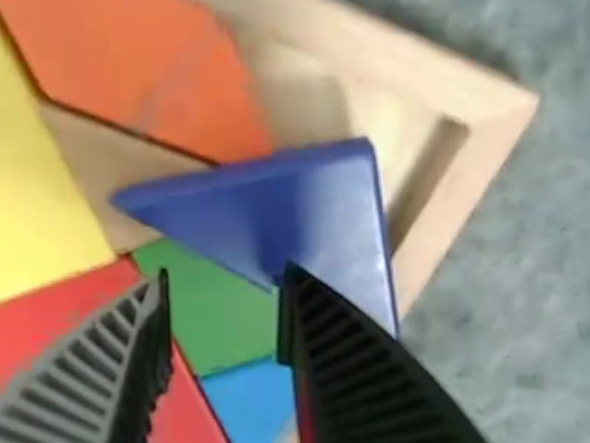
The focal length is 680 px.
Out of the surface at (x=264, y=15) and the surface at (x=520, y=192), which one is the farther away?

the surface at (x=520, y=192)

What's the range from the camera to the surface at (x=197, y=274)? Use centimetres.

around 13.4 centimeters

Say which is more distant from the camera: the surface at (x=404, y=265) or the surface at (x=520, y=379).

the surface at (x=520, y=379)

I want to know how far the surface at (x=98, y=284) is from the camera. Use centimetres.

around 13.3 centimeters

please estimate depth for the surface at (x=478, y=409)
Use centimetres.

around 17.1 centimeters

